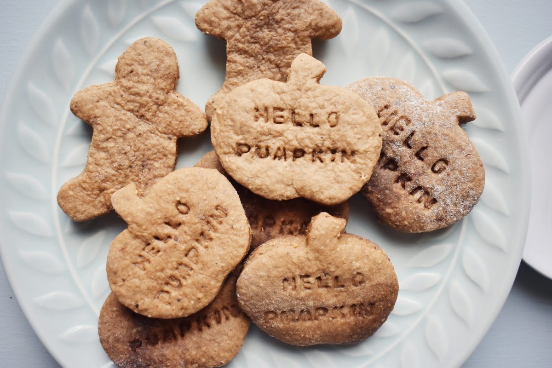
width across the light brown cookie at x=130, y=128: 4.9 centimeters
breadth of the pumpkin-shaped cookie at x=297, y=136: 6.7 centimeters
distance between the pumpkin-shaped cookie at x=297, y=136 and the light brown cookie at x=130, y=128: 7.2 centimeters
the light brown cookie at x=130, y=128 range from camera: 23.8 centimeters
